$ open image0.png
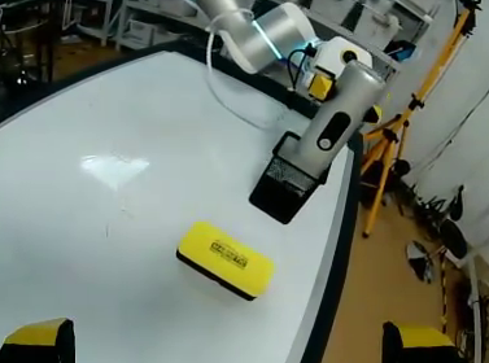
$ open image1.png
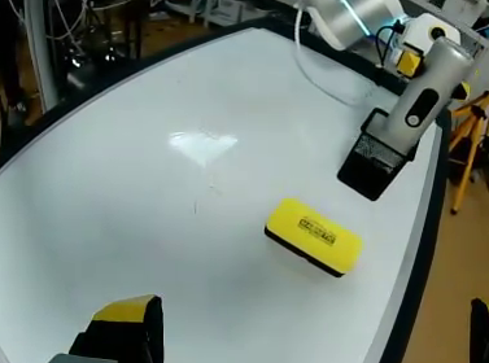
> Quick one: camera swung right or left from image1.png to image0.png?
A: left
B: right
B
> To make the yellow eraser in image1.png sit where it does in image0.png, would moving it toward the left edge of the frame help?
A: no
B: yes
B
